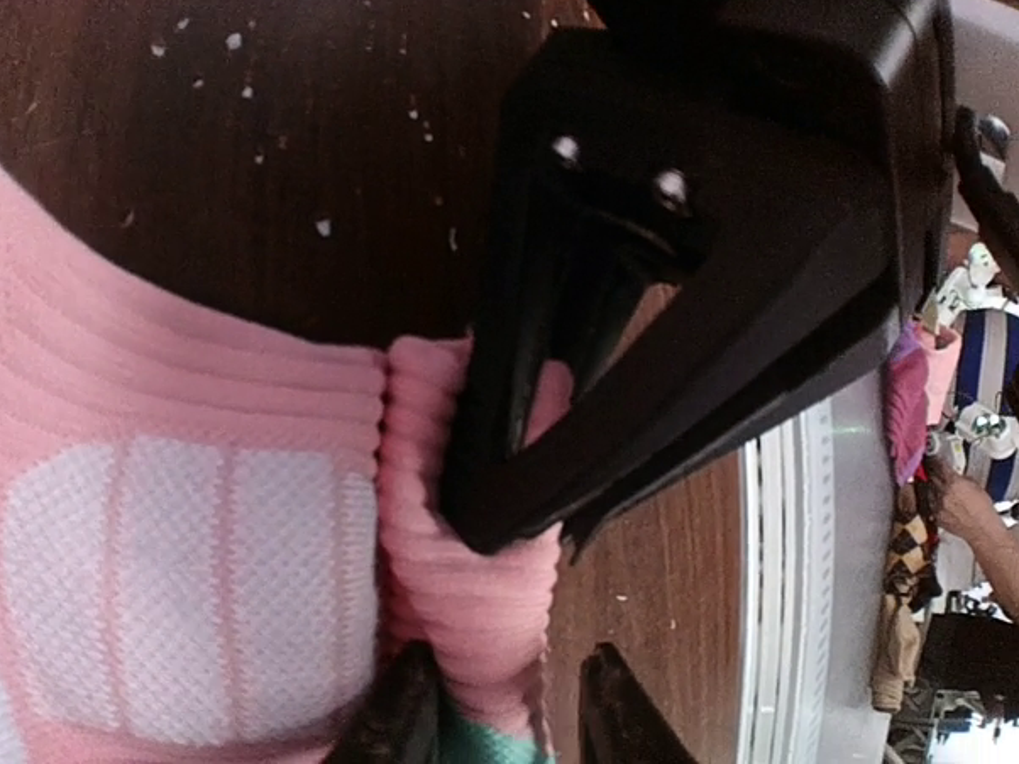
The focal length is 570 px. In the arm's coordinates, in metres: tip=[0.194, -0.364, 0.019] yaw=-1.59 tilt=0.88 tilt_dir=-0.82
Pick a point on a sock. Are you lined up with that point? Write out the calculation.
Sock: at (481, 607)
Going straight down, the gripper lands at: (450, 645)
Gap right in the image ≈ -0.010 m (measured in the arm's xy plane; from this camera angle, the point appears right of the landing spot)
Gap up in the image ≈ 0.015 m
Image right, in the arm's axes = (cos(yaw), sin(yaw)) = (cos(-1.59), sin(-1.59)) = (-0.019, -1.000)
Image up, in the arm's axes = (-sin(yaw), cos(yaw)) = (1.000, -0.019)
Move = gap right × image right + gap up × image up = -0.010 × (-0.019, -1.000) + 0.015 × (1.000, -0.019) = (0.015, 0.010) m
New position = tip + move = (0.194, -0.364) + (0.015, 0.010) = (0.209, -0.354) m
Distance to move = √(0.015² + 0.010²) = 0.018 m
Lined up (within 0.02 m)? 0.018 < 0.02, so yes
